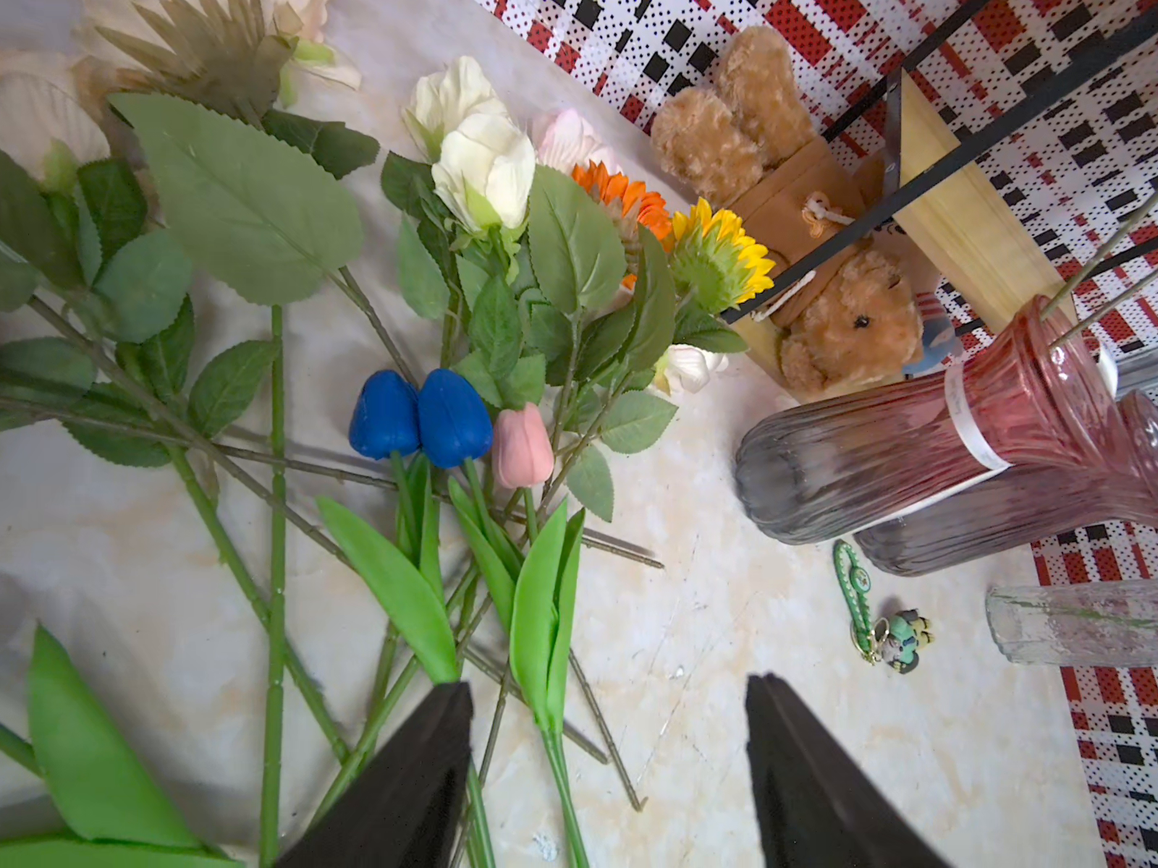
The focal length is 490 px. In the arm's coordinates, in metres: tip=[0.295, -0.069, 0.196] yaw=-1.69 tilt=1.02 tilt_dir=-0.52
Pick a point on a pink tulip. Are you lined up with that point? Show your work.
Pink tulip: at (521, 447)
Going straight down, the gripper lands at: (408, 683)
Gap right in the picture ≈ 0.033 m
Gap up in the picture ≈ 0.106 m
Picture right, in the arm's axes = (cos(yaw), sin(yaw)) = (cos(-1.69), sin(-1.69)) = (-0.119, -0.993)
Picture up, in the arm's axes = (-sin(yaw), cos(yaw)) = (0.993, -0.119)
Move = gap right × picture right + gap up × picture up = 0.033 × (-0.119, -0.993) + 0.106 × (0.993, -0.119) = (0.101, -0.045) m
Goal = tip + move = (0.295, -0.069) + (0.101, -0.045) = (0.396, -0.114) m
Distance to move = √(0.101² + (-0.045)²) = 0.111 m
Lined up (within 0.02 m)? 0.111 ≥ 0.02, so no
